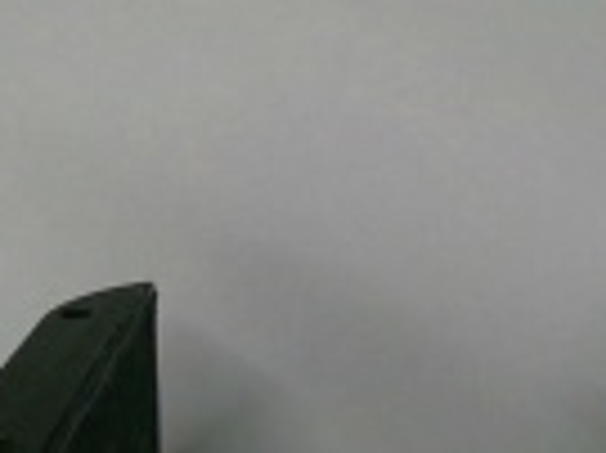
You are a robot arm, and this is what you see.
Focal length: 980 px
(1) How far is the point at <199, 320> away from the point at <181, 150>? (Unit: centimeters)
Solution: About 3 cm
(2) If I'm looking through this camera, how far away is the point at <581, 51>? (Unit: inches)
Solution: About 6 in
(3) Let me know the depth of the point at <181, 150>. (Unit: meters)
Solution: About 0.13 m
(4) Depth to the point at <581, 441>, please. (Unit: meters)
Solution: About 0.11 m
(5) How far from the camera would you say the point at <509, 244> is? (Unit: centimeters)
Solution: About 12 cm
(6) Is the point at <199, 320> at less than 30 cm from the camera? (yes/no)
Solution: Yes
